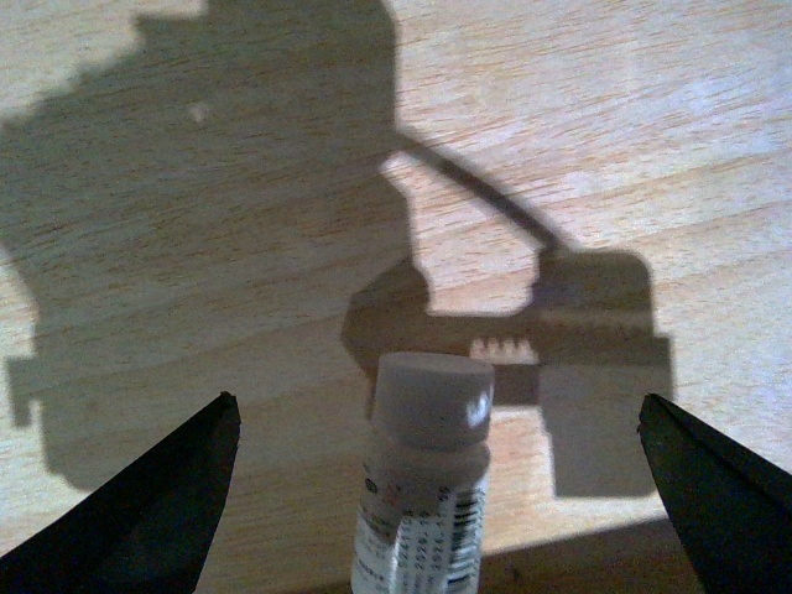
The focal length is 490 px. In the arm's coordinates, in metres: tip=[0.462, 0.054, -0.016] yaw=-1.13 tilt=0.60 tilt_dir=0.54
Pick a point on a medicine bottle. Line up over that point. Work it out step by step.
Medicine bottle: pixel (426, 490)
Going straight down, the gripper lands at: (434, 413)
Gap right in the picture ≈ -0.001 m
Gap up in the picture ≈ -0.015 m
Picture right, in the arm's axes = (cos(yaw), sin(yaw)) = (cos(-1.13), sin(-1.13)) = (0.427, -0.904)
Picture up, in the arm's axes = (-sin(yaw), cos(yaw)) = (0.904, 0.427)
Move = gap right × picture right + gap up × picture up = -0.001 × (0.427, -0.904) + (-0.015) × (0.904, 0.427) = (-0.014, -0.006) m
Target = tip + move = (0.462, 0.054) + (-0.014, -0.006) = (0.448, 0.048) m
Distance to move = √((-0.014)² + (-0.006)²) = 0.015 m
Lined up to begin with (within 0.02 m)? 0.015 < 0.02, so yes
